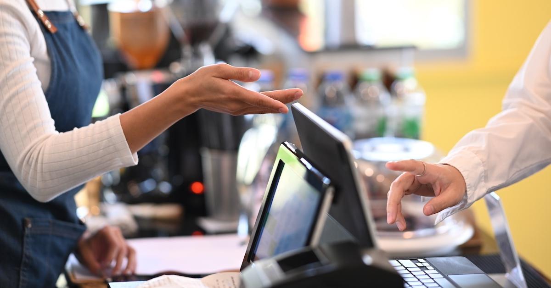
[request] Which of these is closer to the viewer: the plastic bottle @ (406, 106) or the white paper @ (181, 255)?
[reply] white paper
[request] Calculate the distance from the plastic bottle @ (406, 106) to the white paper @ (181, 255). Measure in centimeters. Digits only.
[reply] 96.8
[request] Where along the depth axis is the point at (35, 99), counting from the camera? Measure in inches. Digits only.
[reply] 47.2
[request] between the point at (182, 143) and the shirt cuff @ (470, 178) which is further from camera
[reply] point at (182, 143)
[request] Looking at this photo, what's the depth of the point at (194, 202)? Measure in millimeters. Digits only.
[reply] 1915
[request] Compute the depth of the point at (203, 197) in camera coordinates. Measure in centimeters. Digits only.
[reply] 191.4
